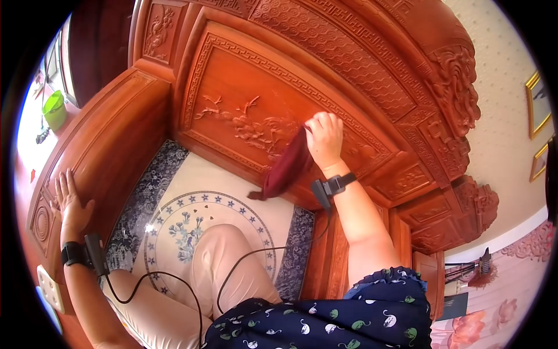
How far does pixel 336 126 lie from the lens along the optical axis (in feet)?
1.126

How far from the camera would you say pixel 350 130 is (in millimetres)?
385

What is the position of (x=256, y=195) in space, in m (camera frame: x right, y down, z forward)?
(-0.106, 0.047, 0.588)

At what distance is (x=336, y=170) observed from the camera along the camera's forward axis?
0.365 meters

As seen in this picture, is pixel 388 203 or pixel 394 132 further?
pixel 388 203

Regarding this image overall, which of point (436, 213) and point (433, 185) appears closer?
point (433, 185)

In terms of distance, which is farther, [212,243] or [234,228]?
[234,228]

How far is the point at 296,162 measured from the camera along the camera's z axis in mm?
448

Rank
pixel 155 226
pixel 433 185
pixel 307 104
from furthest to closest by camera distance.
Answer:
1. pixel 433 185
2. pixel 155 226
3. pixel 307 104

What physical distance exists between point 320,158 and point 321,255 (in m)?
0.399

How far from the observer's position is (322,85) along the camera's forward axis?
0.317 meters

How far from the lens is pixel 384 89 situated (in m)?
0.280

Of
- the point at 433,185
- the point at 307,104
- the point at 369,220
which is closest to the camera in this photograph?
the point at 369,220

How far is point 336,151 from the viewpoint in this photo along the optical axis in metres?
0.362

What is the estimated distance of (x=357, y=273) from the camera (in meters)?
0.269

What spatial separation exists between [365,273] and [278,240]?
40.2 cm

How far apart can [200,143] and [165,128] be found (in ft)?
0.530

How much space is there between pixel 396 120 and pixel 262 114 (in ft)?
1.017

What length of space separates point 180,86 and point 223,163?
299mm

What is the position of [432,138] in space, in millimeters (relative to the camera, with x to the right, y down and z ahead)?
(368, -109, 336)

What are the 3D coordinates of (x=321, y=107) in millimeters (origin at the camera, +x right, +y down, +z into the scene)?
(71, -157, 357)

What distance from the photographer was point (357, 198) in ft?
1.094

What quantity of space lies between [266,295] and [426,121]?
593mm
